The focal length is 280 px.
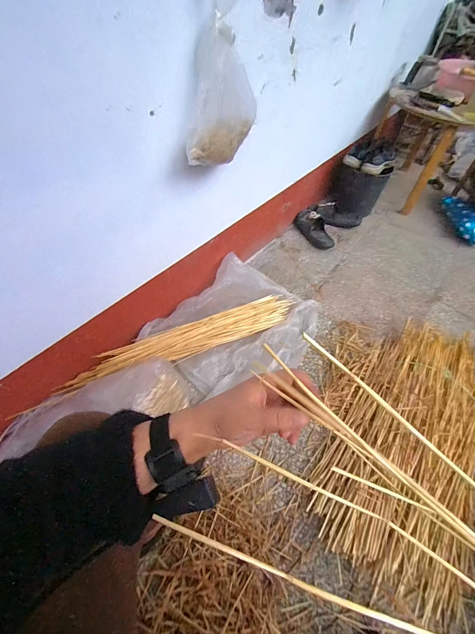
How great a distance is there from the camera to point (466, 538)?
23.9 centimetres

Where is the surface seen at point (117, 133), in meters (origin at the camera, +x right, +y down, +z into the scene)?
(-0.236, -0.359, 0.556)

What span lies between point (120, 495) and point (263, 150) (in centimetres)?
98.3

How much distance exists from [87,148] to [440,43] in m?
2.19

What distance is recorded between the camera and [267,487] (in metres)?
0.74

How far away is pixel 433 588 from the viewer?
574mm

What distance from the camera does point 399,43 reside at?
1.33 meters

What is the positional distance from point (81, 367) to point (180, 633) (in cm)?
61.1

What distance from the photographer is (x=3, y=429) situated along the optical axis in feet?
2.20

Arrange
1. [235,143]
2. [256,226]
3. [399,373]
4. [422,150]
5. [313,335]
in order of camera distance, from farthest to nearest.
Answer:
[422,150] → [256,226] → [313,335] → [399,373] → [235,143]

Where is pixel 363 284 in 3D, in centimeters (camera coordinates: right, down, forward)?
(53.9, -13.9, 121.6)

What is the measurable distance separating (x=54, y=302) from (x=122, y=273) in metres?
0.17

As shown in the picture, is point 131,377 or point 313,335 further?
point 313,335

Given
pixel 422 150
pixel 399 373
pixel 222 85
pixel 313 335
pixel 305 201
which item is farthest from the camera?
pixel 422 150

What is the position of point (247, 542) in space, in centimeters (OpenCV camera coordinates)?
(2.3, 51.2, 64.5)

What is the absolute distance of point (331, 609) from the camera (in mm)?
619

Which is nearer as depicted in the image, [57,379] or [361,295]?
[57,379]

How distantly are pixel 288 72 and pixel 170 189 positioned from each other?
0.53m

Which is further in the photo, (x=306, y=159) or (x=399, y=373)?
(x=306, y=159)

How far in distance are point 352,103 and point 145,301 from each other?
4.113ft

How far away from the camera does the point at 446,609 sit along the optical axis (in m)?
0.59

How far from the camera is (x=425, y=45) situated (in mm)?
1586

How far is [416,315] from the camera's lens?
1.16 m
